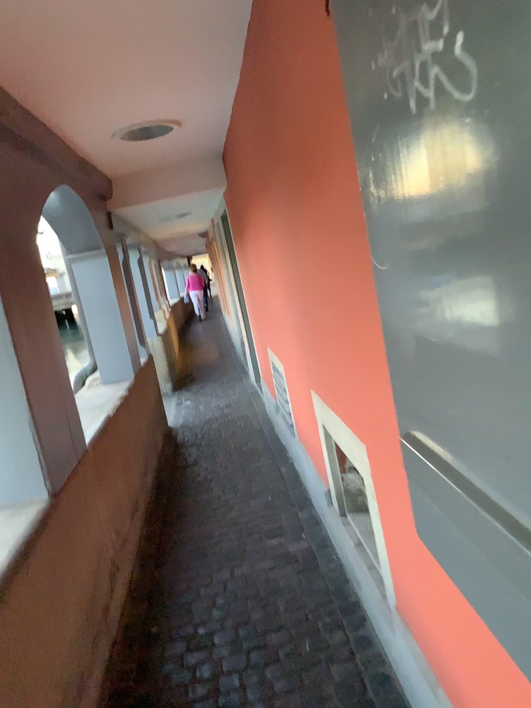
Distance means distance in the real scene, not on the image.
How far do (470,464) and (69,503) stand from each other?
182 centimetres

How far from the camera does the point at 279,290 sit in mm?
2850

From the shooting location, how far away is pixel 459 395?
0.74 metres

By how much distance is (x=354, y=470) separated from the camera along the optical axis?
2.35 m

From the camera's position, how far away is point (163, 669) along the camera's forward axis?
2.13 metres

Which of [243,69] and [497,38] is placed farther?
[243,69]

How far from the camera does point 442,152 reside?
64 cm

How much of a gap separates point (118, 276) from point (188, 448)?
1.46m

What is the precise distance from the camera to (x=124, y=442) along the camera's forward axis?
3504 mm

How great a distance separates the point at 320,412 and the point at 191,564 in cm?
108

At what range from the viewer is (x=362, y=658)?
6.47ft

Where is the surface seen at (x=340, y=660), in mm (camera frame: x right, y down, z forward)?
(256, 1062, 1986)

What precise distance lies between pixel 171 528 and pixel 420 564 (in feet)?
7.51

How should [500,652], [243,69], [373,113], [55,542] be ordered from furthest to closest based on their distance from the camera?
1. [243,69]
2. [55,542]
3. [500,652]
4. [373,113]

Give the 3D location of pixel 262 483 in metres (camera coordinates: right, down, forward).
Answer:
(-0.01, 0.87, 3.73)

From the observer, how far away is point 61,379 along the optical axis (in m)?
2.42

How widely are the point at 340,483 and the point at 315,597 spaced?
18.2 inches

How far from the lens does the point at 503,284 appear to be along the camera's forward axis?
1.87ft

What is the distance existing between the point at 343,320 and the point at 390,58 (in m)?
0.92

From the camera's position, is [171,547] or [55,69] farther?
[171,547]

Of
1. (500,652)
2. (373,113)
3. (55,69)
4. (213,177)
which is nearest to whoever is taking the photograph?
(373,113)

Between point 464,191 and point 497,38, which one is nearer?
point 497,38

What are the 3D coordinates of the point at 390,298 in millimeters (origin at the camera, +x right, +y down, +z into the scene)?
(204, -77, 956)
